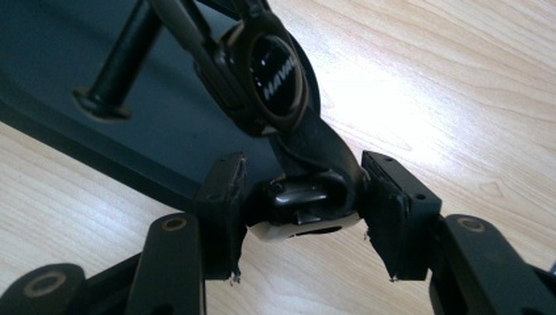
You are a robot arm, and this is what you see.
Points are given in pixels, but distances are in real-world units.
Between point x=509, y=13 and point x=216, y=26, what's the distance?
22.5 cm

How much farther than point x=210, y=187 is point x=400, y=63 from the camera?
Just about 14.3 cm.

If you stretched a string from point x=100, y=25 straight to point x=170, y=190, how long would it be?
The distance is about 14.3 cm.

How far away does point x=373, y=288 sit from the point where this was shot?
The depth is 24.0 cm.

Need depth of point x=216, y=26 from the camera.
I'd estimate 22.0 cm.

